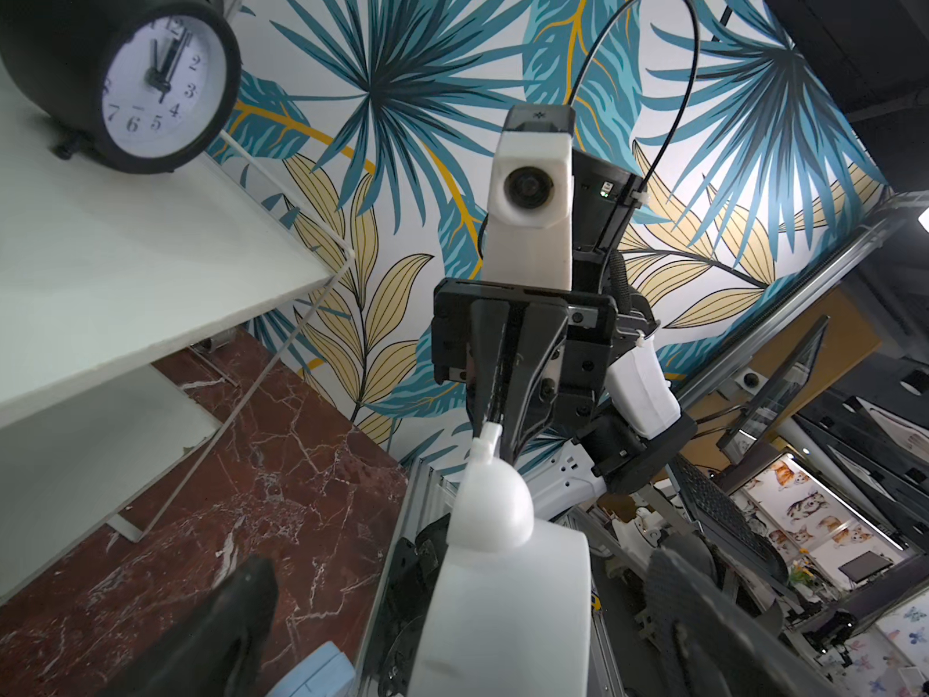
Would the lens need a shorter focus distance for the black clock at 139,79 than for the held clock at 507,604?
no
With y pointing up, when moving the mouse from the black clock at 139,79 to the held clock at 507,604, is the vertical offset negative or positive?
negative
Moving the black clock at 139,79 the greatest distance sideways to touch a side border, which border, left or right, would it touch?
right
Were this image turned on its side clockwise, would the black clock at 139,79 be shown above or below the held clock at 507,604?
above
